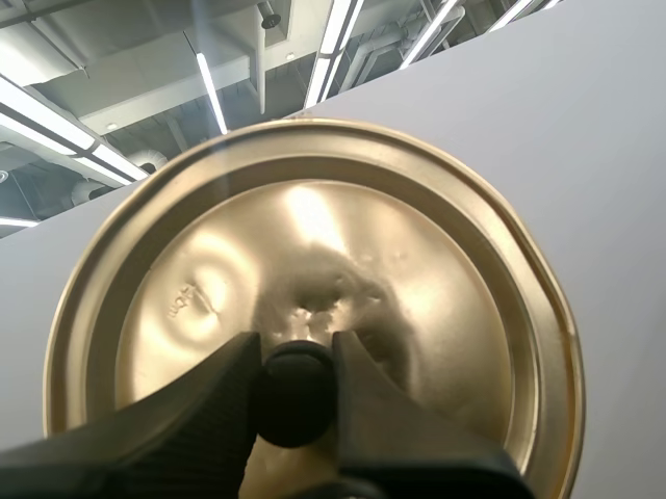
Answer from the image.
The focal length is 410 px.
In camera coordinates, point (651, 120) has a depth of 455 millimetres.
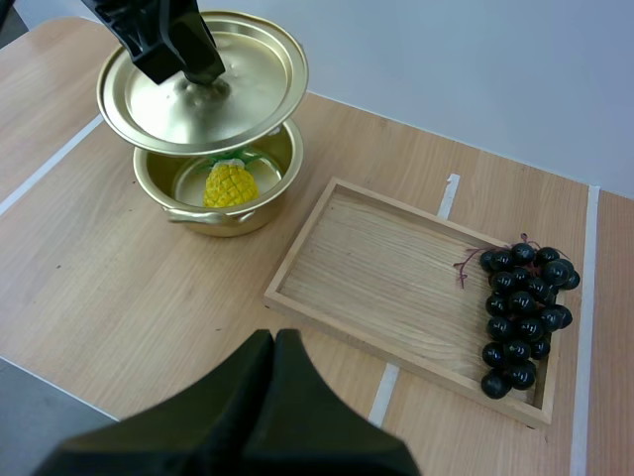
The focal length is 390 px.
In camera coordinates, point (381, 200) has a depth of 417 millimetres.
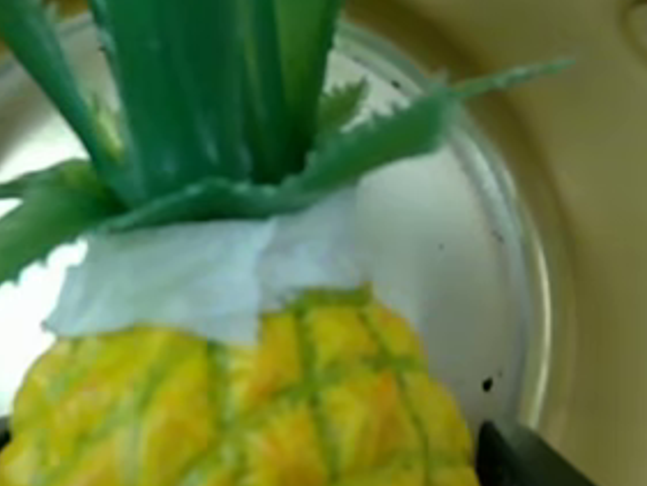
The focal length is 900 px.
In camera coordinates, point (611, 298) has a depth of 146 millimetres.
